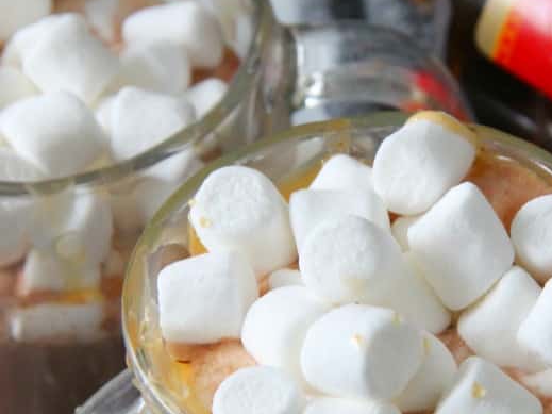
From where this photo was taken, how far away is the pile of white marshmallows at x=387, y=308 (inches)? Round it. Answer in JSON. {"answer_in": 14}
